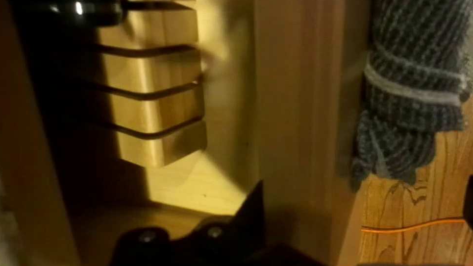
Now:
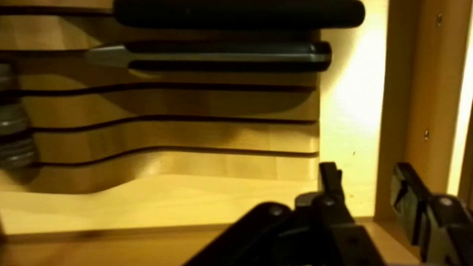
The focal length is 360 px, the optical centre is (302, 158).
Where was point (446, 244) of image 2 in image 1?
on the gripper
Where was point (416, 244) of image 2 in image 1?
on the gripper
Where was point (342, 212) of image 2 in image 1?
on the gripper
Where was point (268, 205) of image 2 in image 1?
on the gripper
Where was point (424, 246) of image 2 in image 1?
on the gripper
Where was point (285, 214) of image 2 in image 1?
on the gripper
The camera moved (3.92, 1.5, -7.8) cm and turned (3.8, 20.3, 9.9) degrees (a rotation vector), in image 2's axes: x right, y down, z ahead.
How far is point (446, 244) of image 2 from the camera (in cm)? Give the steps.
Match in image 1: it moves with the camera, so can't triangulate
Depth: about 10.2 cm
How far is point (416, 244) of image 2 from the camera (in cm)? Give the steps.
Match in image 1: it moves with the camera, so can't triangulate
Depth: about 14.1 cm
